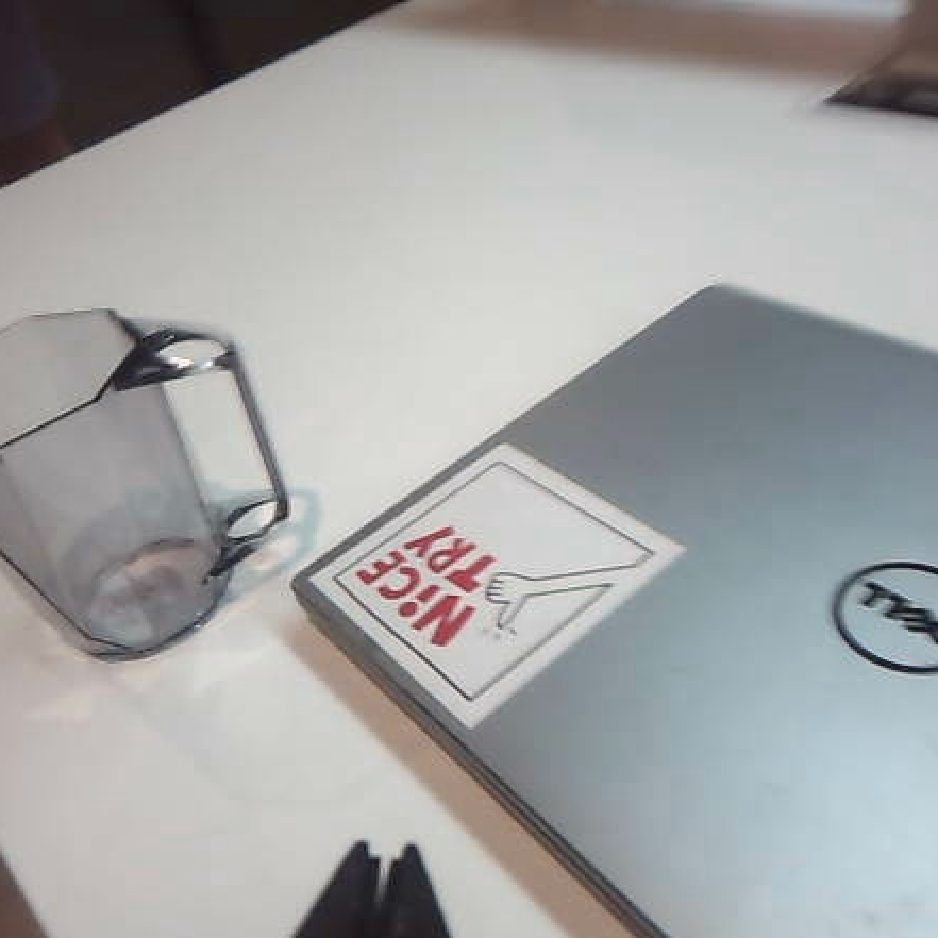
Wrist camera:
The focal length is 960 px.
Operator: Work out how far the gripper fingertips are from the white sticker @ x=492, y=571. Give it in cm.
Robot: 22.3
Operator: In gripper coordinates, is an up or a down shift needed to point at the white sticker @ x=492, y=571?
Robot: down
